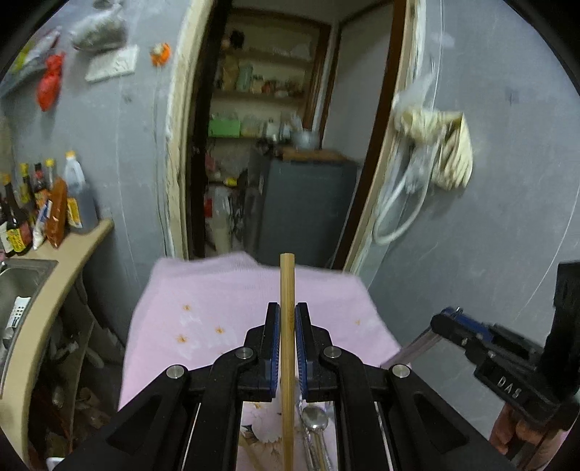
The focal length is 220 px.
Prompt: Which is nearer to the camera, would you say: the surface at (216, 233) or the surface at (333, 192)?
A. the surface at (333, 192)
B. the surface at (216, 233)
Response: A

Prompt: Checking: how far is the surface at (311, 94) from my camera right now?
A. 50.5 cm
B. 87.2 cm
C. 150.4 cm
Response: C

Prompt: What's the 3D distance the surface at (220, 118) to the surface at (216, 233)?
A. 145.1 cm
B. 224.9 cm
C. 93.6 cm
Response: C

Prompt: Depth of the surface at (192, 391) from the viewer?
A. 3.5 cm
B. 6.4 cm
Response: B

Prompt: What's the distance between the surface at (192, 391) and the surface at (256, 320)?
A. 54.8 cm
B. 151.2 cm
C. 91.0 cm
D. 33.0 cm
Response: D

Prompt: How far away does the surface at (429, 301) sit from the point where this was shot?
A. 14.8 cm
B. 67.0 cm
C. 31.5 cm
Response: B

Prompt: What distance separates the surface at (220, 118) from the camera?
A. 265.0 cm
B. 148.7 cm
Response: B

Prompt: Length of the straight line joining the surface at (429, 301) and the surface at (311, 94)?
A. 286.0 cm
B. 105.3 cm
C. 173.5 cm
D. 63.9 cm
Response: C

